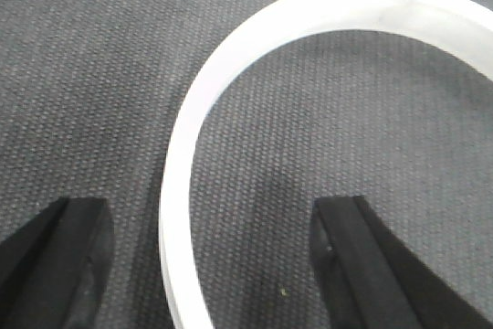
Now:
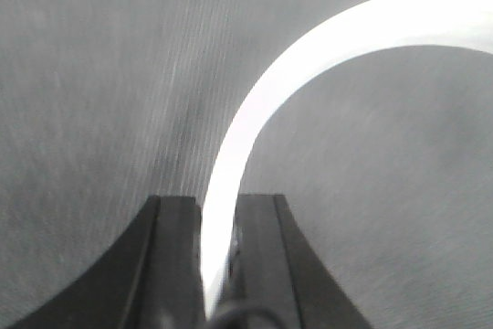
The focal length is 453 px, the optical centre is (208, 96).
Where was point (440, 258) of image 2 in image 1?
out of view
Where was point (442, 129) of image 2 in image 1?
out of view
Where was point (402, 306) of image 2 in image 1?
[478, 267]
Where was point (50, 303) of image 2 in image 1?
on the gripper
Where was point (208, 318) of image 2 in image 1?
out of view
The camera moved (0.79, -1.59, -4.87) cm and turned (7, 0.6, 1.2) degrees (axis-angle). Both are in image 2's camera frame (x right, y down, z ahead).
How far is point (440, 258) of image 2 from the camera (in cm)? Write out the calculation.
Match in image 1: out of view, so can't triangulate
Estimated depth ≈ 20.7 cm
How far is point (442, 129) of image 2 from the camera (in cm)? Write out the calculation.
Match in image 1: out of view, so can't triangulate
Estimated depth ≈ 24.0 cm
